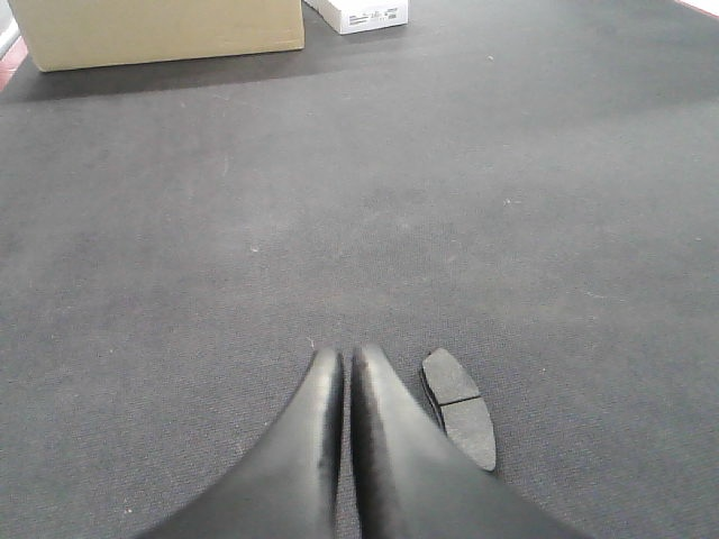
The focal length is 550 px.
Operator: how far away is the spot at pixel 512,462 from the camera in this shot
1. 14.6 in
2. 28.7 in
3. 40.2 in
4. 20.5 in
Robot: 1
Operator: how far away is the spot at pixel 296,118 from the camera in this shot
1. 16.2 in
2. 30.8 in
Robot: 2
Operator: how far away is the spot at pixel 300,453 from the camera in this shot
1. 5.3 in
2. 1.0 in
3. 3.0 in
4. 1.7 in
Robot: 3
